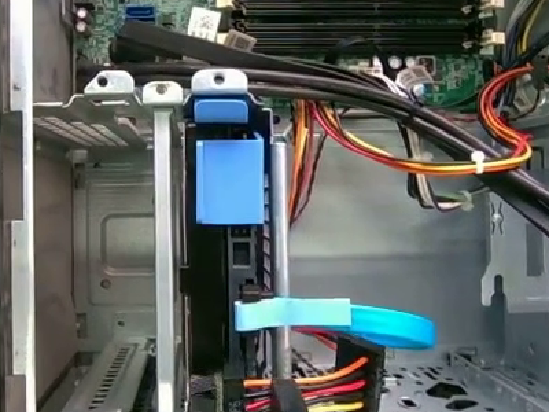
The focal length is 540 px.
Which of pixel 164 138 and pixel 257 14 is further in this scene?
pixel 257 14

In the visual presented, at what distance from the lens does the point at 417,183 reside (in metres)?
0.276

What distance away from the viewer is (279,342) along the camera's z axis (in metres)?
0.180

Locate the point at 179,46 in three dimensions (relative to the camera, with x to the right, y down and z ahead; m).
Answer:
(-0.043, -0.071, 0.236)

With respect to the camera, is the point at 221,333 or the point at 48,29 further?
the point at 48,29

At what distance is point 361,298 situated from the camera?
0.335m

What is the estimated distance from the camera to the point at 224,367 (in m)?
0.172

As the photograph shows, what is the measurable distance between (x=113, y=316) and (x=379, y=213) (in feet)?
0.557

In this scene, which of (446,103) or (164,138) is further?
(446,103)

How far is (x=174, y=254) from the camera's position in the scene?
0.560 feet

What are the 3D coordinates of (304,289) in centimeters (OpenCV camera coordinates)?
(1.7, 4.9, 33.0)

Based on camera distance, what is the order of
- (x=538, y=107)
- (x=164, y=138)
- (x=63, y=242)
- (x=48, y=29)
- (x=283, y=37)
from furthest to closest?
1. (x=538, y=107)
2. (x=283, y=37)
3. (x=63, y=242)
4. (x=48, y=29)
5. (x=164, y=138)

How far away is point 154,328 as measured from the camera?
31.4cm

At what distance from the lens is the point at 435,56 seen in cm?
32.3

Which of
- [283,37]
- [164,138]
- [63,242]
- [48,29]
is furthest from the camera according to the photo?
[283,37]

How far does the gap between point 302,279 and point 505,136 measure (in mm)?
135

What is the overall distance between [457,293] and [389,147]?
9.7 centimetres

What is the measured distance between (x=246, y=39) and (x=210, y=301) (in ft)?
0.423

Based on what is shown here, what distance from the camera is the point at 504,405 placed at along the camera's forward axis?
269 mm

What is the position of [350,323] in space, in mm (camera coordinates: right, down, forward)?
(22, 34, 164)

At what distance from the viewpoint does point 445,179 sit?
33.3 cm

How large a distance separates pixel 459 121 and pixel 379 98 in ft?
0.297

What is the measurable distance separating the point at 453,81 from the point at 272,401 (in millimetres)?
242
